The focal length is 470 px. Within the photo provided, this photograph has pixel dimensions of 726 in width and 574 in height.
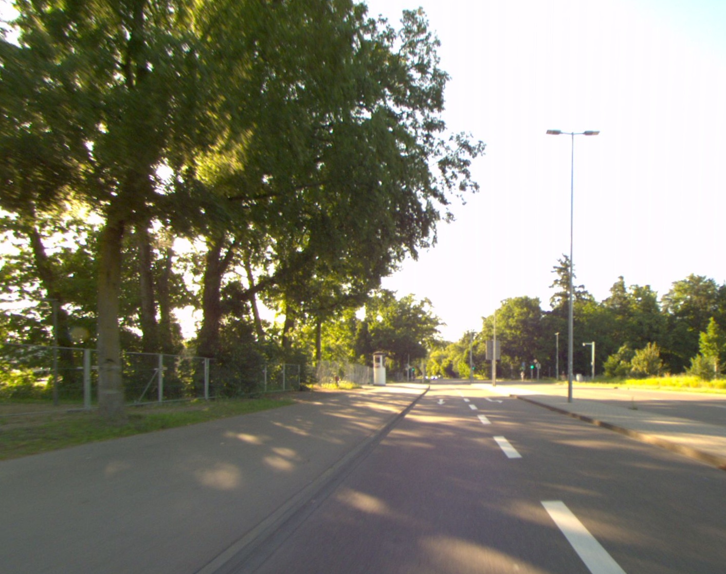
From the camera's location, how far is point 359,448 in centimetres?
1005

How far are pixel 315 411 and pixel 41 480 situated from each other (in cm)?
1183

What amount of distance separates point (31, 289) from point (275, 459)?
76.5 feet

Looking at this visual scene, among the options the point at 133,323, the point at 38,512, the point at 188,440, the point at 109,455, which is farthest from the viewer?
the point at 133,323

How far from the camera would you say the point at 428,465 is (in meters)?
8.23

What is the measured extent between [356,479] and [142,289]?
19367mm

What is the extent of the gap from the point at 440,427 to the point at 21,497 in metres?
10.3

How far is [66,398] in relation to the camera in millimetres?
22424

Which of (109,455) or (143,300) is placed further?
(143,300)

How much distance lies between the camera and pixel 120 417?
11.9m

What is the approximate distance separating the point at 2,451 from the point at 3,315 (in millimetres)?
17549

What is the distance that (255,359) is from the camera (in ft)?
86.9

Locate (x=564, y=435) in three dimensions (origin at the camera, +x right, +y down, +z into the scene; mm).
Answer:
(4919, 3567, 10320)

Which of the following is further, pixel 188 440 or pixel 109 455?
pixel 188 440

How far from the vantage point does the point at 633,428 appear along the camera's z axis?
10170mm

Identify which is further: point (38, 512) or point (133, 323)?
point (133, 323)

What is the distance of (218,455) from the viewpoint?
917cm

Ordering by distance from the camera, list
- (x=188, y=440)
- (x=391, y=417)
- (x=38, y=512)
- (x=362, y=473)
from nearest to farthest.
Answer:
(x=38, y=512), (x=362, y=473), (x=188, y=440), (x=391, y=417)

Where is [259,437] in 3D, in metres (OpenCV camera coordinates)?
(-2.46, 3.69, 11.60)

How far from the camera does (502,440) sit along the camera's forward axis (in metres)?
10.3

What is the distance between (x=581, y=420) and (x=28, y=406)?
2005cm

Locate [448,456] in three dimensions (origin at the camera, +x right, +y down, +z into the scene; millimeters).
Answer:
(1748, 3443, 9020)

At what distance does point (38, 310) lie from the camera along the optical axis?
2274 centimetres
